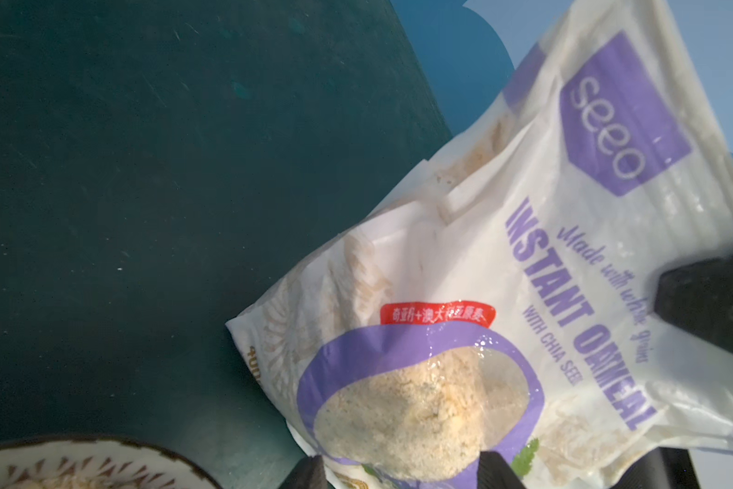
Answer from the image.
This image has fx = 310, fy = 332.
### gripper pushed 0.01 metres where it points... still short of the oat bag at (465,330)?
yep

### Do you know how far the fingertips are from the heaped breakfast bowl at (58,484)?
0.101 metres

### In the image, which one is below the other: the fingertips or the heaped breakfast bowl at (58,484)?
the heaped breakfast bowl at (58,484)

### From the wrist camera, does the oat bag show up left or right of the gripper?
right

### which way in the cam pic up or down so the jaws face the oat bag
up

